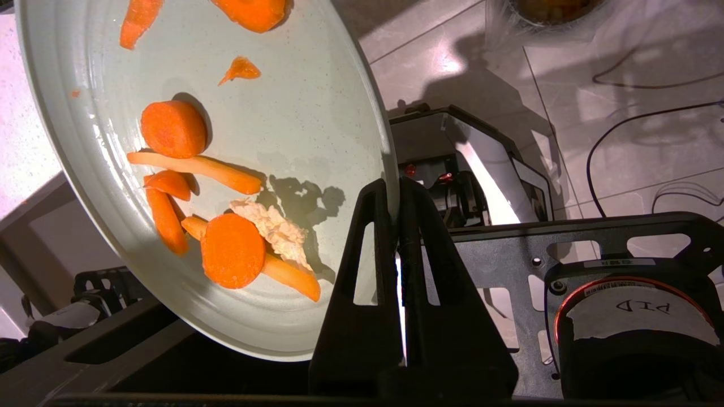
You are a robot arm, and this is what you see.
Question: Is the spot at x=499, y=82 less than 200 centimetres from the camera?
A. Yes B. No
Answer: A.

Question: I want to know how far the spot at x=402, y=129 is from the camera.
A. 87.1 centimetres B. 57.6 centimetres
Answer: A.

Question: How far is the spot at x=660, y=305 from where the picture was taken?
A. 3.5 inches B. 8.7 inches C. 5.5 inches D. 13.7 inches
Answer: B.

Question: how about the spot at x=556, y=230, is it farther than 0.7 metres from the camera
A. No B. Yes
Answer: A.

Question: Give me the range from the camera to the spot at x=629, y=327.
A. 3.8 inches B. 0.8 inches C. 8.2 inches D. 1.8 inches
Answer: C.

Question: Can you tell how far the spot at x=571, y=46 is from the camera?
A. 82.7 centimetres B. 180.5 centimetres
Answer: A.

